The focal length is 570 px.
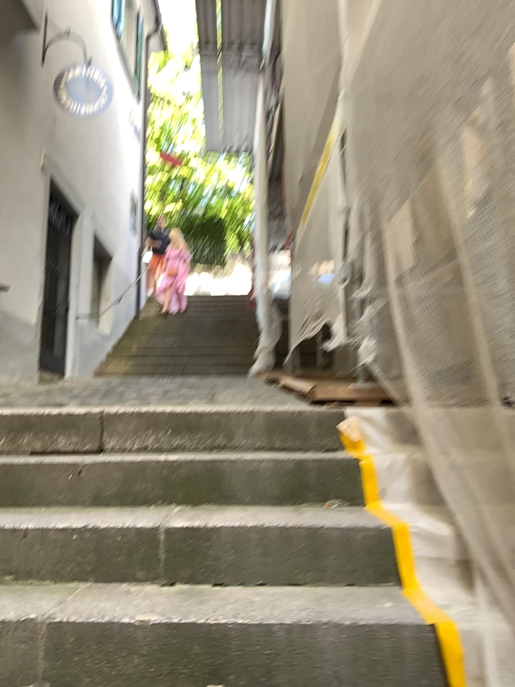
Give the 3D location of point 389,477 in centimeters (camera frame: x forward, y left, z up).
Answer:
(196, -45, -47)

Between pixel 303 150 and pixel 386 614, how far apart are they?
3673 mm

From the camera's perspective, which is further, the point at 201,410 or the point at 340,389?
the point at 340,389

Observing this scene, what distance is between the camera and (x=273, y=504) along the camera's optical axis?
1.89 m

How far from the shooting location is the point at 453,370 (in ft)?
5.22

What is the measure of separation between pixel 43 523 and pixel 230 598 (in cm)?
63

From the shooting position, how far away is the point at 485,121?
1305 millimetres

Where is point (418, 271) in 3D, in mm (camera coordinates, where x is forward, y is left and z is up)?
(1802, -503, 222)

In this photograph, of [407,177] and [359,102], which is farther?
[359,102]

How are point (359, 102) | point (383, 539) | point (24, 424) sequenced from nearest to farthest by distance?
point (383, 539)
point (24, 424)
point (359, 102)

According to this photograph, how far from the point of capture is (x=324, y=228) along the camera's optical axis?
3.66m

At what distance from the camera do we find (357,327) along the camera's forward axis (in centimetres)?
260

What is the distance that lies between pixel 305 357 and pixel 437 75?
118 inches

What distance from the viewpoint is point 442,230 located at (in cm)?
164

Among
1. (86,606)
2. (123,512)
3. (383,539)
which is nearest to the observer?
(86,606)

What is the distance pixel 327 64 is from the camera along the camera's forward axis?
3.75 metres

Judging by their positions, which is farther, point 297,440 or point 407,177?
point 297,440

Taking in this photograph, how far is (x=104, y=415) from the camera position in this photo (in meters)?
2.24

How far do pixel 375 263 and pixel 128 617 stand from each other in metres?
1.53

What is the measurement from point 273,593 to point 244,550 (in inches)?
7.7

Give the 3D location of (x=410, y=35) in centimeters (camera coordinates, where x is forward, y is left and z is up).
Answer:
(182, -48, 97)

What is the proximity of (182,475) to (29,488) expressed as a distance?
1.76 feet

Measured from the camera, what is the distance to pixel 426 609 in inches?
55.2
